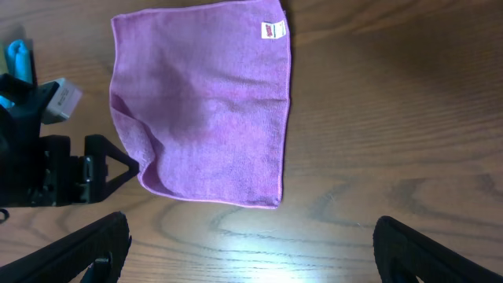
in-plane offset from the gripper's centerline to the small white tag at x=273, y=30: 3.0 centimetres to the right, 6.4 centimetres up
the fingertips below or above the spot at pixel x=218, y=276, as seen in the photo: above
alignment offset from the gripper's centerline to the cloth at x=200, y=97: 7.4 centimetres to the left, 2.7 centimetres down
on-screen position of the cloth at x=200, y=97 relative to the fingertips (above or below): above
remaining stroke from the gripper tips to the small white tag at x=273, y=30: 30.4 centimetres
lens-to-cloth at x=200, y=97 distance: 37.6 centimetres
